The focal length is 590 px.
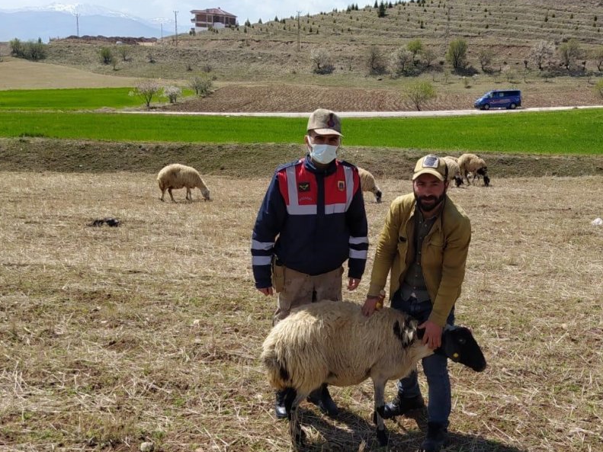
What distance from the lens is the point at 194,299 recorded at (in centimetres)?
834

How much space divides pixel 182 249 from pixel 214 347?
5.25m

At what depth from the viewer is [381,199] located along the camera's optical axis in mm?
20034

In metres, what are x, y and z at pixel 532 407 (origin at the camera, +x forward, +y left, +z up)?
(5.50, -2.25, -1.77)

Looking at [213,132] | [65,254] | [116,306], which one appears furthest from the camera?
[213,132]

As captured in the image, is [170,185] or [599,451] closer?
[599,451]

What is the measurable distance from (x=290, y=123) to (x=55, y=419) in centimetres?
3377

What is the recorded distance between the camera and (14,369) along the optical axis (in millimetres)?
6319

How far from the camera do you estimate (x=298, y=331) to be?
16.0 feet

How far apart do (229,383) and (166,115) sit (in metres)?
37.7

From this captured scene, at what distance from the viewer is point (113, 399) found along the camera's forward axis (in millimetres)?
5764

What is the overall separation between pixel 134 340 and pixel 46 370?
3.27 feet

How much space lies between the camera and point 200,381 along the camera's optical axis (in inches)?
240

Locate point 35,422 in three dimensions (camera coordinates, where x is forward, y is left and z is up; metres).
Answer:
(5.35, 2.28, -1.71)

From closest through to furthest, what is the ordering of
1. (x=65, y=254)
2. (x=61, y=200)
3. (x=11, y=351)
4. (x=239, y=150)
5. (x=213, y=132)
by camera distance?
(x=11, y=351)
(x=65, y=254)
(x=61, y=200)
(x=239, y=150)
(x=213, y=132)

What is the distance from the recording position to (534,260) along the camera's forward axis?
431 inches

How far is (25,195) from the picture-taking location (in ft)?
60.7

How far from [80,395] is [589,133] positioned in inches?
1286

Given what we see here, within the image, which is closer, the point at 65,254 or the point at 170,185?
the point at 65,254

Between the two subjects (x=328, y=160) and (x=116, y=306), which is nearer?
(x=328, y=160)

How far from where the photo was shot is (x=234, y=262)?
10.8 meters

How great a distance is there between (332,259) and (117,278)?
15.7 ft

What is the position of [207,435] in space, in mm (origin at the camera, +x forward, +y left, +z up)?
(5157, 800, -1810)
